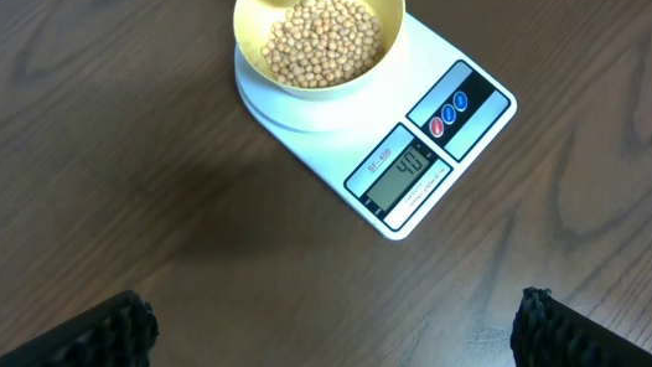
Out of point [229, 216] and point [501, 321], closest to the camera is point [501, 321].
Out of point [91, 143] and point [249, 11], closest to the camera is point [249, 11].
The straight-line distance between point [501, 321] and point [91, 143] is 375 mm.
The distance between the lens and point [34, 275] is 343 mm.
Point [169, 215] is at a depth of 341 mm.
The distance separating point [391, 97] and point [249, 11] is roughly 124 mm.
